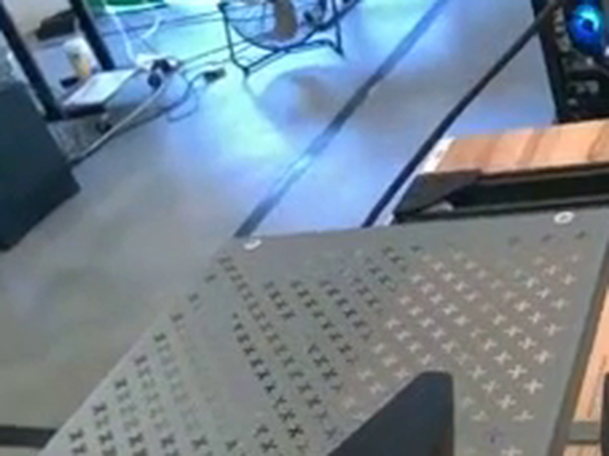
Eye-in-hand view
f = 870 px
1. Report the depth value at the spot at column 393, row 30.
4.16 m.
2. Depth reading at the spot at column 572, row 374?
0.30 m.
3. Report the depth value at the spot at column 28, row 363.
2.54 m.
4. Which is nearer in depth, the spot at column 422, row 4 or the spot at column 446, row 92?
The spot at column 446, row 92.
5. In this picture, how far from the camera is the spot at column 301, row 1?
4.41 m.
